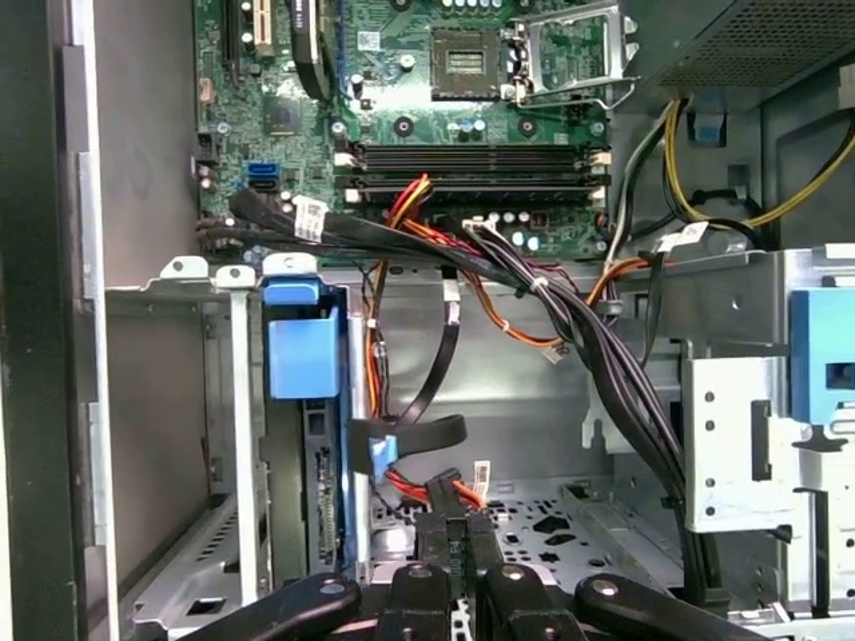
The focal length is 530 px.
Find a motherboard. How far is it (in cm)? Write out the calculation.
Location: (339, 100)
Edge pixels: (199, 129), (607, 129)
Size in the image = 607 − 199 = 408 px
Physical size ≈ 24.2 cm
Depth = focal length × physical size ÷ size in the image = 530 × 24.2 ÷ 408 = 31.4 cm
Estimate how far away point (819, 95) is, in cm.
29.3
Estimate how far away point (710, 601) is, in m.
0.174
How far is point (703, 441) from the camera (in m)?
0.182
